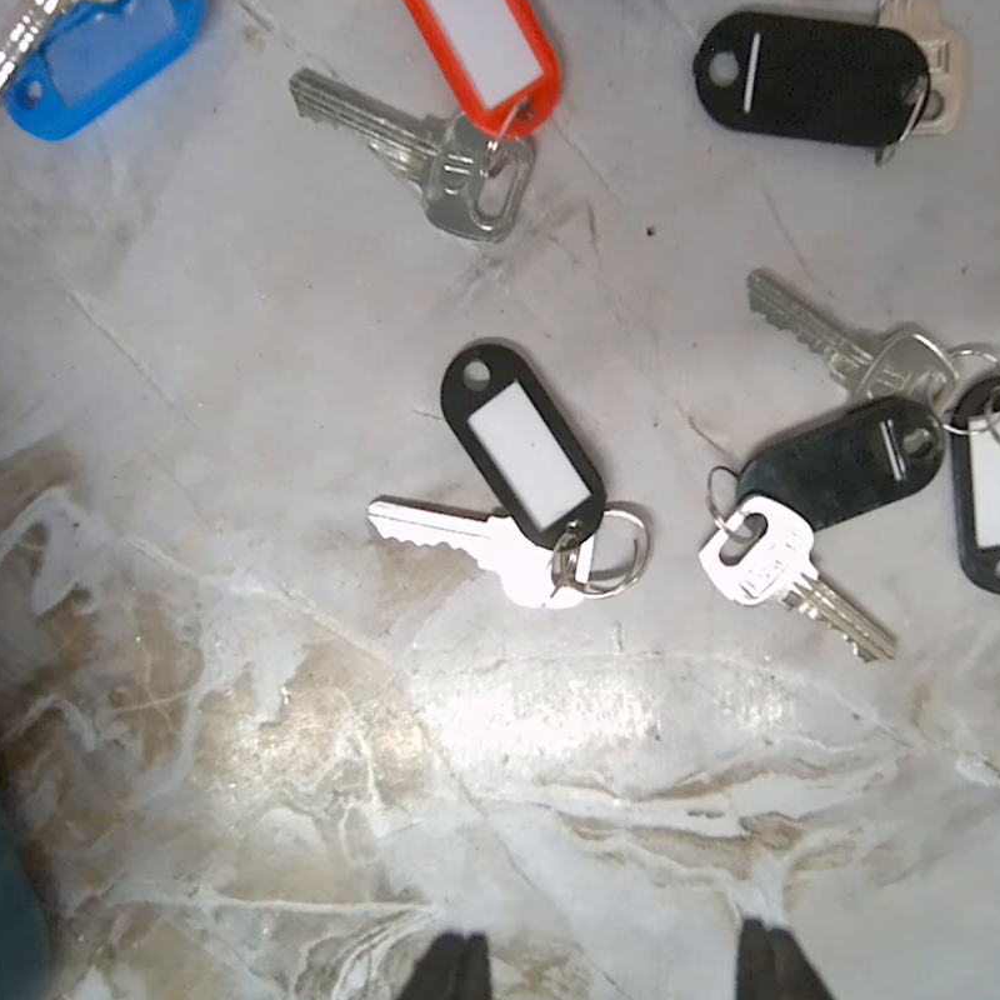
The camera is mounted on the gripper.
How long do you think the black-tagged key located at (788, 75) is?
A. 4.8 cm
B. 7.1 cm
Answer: A
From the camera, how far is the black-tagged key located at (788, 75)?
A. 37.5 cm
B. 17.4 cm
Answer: B
